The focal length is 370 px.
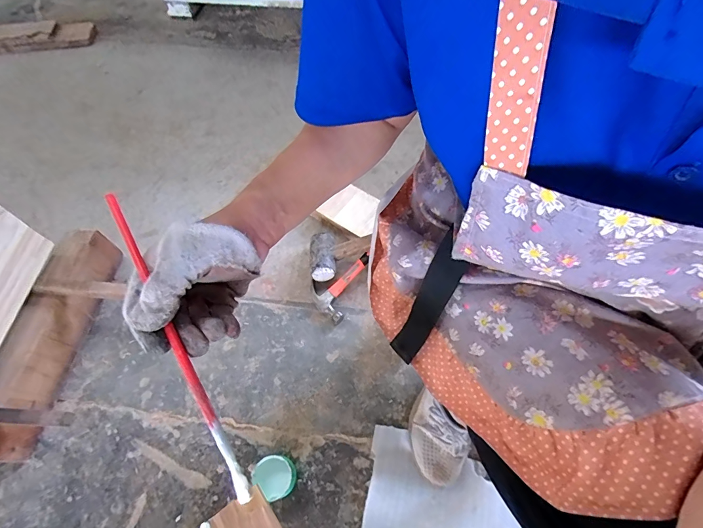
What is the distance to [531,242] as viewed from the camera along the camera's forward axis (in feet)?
0.77

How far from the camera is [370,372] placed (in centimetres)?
71.3

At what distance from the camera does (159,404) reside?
0.69 m

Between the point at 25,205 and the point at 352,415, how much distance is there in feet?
3.00

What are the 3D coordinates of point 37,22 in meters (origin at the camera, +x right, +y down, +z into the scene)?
(-1.085, -0.833, 1.274)

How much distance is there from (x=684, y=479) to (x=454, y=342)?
18.5 cm

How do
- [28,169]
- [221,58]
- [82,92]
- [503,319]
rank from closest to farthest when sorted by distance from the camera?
[503,319] → [28,169] → [82,92] → [221,58]

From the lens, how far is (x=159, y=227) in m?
0.89

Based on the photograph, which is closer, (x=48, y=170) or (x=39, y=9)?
(x=48, y=170)

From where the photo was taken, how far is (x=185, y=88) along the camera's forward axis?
114.8cm

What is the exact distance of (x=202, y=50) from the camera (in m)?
1.28

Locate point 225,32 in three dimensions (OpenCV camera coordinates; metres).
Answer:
(-0.465, -0.851, 1.357)

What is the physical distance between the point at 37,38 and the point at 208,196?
0.94 m

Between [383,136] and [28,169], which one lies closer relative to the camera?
[383,136]

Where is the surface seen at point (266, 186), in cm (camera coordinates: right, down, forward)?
(-7.2, -6.6, 31.3)

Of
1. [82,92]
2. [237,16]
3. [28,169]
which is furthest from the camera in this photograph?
[237,16]

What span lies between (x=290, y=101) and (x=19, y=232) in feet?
2.46

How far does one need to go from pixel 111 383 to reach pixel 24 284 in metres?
0.23

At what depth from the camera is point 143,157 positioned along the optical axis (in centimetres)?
100.6

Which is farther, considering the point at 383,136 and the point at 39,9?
the point at 39,9

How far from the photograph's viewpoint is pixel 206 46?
1.30 m

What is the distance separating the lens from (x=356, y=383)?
0.70m

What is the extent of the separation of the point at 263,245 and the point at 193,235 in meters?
0.06
